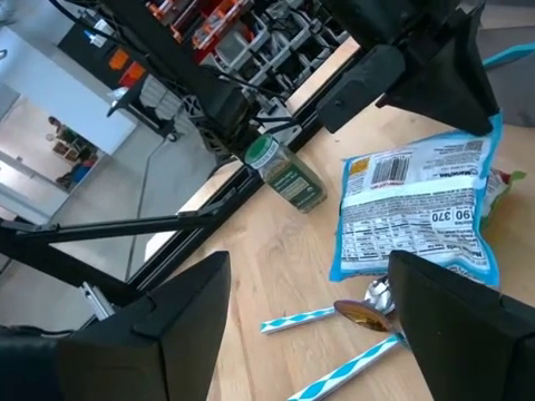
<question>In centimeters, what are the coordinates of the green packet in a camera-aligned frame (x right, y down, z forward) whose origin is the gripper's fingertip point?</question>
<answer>(16.7, -3.6, 17.1)</answer>
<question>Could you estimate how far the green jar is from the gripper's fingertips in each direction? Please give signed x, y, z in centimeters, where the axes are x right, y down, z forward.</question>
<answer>(1.0, -4.9, 32.9)</answer>
